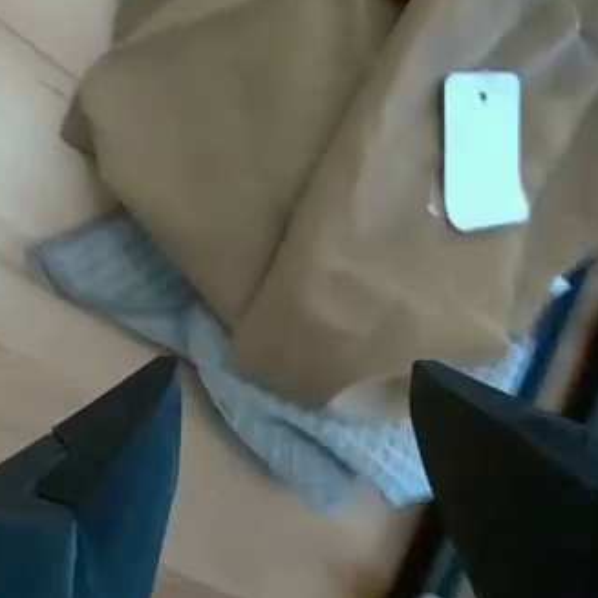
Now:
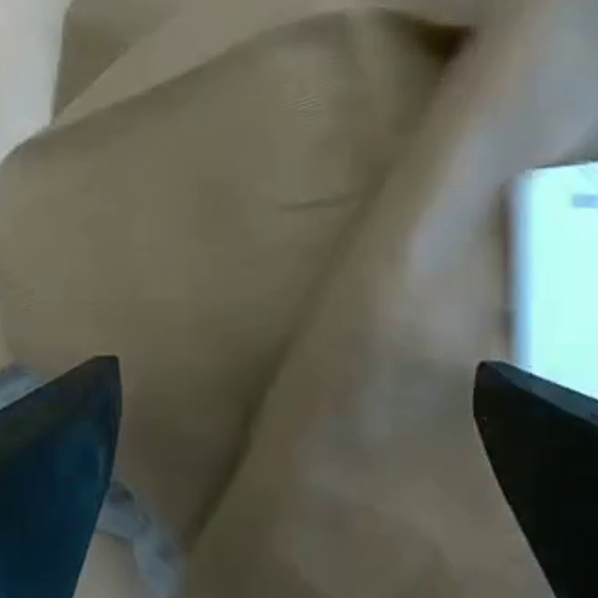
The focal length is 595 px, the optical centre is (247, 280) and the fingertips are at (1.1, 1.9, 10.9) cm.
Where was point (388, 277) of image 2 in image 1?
[367, 139]
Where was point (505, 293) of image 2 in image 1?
[435, 144]
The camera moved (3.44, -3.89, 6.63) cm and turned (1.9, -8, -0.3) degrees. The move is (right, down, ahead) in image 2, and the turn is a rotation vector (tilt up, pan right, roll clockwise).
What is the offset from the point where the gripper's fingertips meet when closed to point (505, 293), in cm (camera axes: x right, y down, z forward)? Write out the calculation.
Same point in image 1: (435, 144)
Lens distortion: small
With the camera's turn undone = (435, 144) rotated by (-1.9, 8, 0.3) degrees = (530, 159)
Disparity in y = 159 - 293 = -134 px
Pixels from centre = 159 - 280 = -121 px
Depth = (focal length * move down - pixels from centre * move ahead) / disparity = (595 * (-3.89) - (-121) * 6.63) / (-134) = (-2314.55 - (-802.23)) / (-134) = -1512.32 / (-134) = 11.3 cm
Right of the camera = (x - centre x) * depth / focal length = (505 - 247) * 11.3 / 595 = 4.9 cm
Down from the camera = (y - centre y) * depth / focal length = (293 - 280) * 11.3 / 595 = 0.2 cm
Offset = (right, down, depth) - fingertips = (4.9, 0.2, 11.3) - (1.1, 1.9, 10.9) = (3.8, -1.7, 0.4) cm
Between the fingers? maybe
